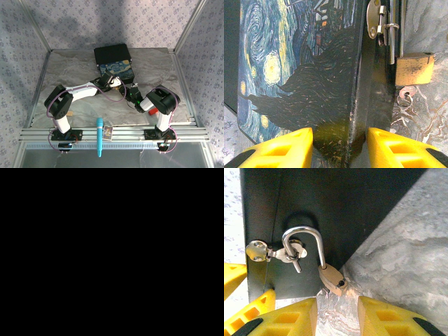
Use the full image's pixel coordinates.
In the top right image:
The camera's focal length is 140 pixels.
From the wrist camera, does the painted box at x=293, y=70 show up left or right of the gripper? left
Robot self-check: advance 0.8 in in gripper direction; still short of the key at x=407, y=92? yes
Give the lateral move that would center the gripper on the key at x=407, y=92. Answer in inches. right by 2.6 in
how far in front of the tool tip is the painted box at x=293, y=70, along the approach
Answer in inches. approx. 1.2 in
